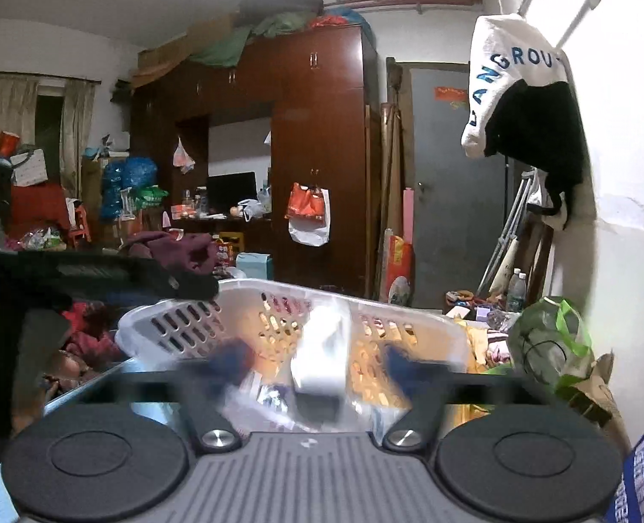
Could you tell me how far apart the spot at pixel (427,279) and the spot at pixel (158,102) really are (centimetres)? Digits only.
325.7

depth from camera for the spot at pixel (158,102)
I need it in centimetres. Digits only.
279.5

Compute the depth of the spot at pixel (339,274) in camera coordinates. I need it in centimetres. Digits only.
247.9

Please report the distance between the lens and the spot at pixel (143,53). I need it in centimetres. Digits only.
276.4

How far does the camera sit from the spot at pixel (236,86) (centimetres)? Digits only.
245.6

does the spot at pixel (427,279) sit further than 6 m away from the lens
no

